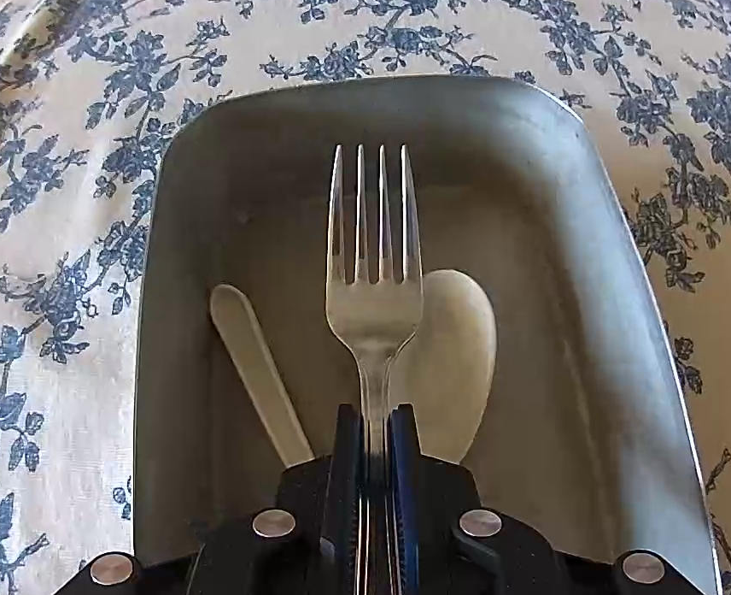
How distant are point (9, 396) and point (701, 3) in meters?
0.46

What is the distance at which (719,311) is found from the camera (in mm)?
169

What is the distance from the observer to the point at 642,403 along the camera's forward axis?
4.70 inches

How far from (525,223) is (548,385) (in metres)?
0.06

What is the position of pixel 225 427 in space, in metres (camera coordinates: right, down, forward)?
(-0.043, 0.039, 0.153)

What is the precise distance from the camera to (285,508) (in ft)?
0.29

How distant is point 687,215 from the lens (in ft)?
0.62

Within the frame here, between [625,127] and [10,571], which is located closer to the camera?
[10,571]

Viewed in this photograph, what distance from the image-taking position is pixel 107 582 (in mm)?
64

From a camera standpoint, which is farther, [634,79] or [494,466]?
[634,79]

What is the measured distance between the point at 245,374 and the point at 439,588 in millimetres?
101

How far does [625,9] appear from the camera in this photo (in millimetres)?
259

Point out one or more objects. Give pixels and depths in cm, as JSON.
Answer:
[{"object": "metal fork", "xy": [374, 308], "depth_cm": 14.4}, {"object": "grey tray", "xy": [626, 256], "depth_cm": 12.2}]

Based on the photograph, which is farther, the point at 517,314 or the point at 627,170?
the point at 627,170

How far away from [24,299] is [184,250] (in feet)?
0.30

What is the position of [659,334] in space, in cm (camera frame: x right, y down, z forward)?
(6.8, 0.9, 10.9)

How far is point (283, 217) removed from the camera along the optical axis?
0.600ft

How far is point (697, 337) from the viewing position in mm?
165
